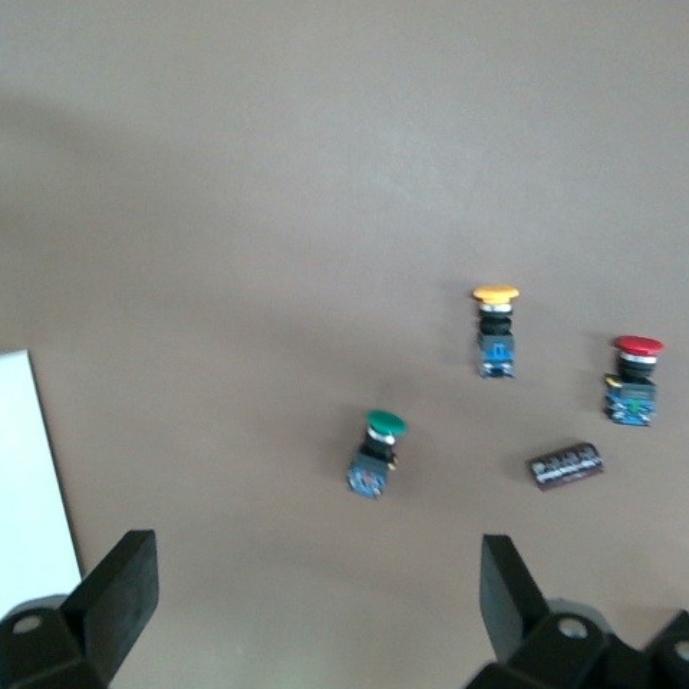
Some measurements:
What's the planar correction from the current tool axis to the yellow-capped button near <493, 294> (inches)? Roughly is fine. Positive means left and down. [-5, -3]
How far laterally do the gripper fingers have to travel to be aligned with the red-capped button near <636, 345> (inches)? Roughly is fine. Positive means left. -10
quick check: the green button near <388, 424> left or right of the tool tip right
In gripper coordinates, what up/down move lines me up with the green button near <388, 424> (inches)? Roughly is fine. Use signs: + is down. 2
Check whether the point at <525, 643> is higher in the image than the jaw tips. no
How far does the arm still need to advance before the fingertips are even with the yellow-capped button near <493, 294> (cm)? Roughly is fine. 33
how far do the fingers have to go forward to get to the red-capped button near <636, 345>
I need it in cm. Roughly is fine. 33
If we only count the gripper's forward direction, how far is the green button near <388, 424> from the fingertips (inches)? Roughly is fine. 14
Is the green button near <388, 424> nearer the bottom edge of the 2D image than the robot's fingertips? no
